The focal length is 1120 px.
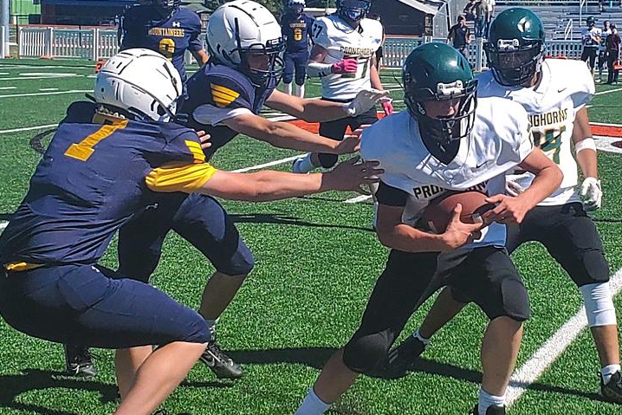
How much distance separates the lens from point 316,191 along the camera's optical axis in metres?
4.09

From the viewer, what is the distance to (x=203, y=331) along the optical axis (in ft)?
13.0

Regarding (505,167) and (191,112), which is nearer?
(505,167)

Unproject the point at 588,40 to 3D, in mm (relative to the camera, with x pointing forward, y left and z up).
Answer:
(32001, -7913, 4765)

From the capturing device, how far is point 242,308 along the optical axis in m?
6.53

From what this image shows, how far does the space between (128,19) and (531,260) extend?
5.37 m

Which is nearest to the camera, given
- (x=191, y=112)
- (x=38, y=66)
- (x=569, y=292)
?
(x=191, y=112)

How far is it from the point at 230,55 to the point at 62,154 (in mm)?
1689

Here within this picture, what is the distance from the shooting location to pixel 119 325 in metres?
3.78

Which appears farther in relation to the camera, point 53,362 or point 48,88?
point 48,88

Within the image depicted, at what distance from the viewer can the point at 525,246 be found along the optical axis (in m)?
8.20

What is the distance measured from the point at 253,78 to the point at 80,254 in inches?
72.6

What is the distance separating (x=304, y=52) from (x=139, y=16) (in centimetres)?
731

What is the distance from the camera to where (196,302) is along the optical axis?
22.0 ft

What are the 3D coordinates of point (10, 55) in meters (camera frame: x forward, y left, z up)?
(41.40, 10.96, 5.57)

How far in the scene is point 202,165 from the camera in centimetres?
391

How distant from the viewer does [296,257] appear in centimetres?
786

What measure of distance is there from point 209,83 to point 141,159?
1.56 meters

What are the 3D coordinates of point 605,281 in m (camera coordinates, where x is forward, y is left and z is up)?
(5.02, -1.32, -0.33)

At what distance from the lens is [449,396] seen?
496cm

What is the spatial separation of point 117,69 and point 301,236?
478 cm

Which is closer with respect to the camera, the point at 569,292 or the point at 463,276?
the point at 463,276

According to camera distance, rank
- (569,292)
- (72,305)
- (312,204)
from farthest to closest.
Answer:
(312,204) → (569,292) → (72,305)
